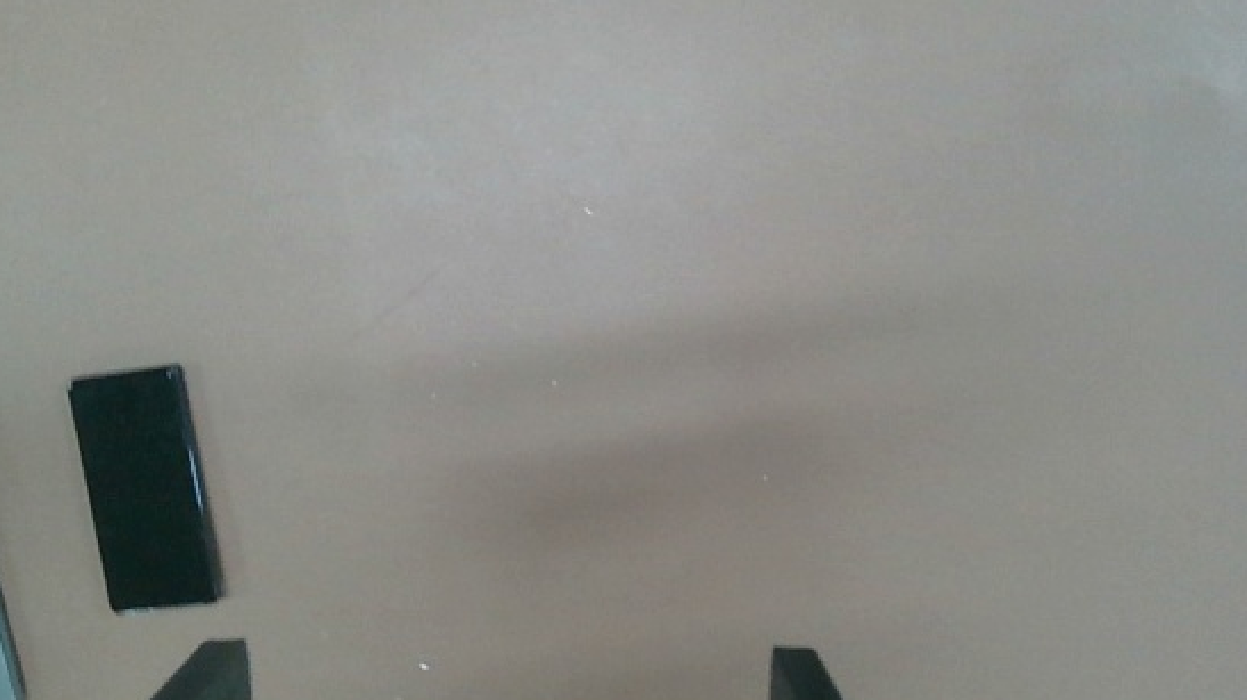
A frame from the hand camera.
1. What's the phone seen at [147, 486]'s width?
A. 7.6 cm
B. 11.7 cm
A
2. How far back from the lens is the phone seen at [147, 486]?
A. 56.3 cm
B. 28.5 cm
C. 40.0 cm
A
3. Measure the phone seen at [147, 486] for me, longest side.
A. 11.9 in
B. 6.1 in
B
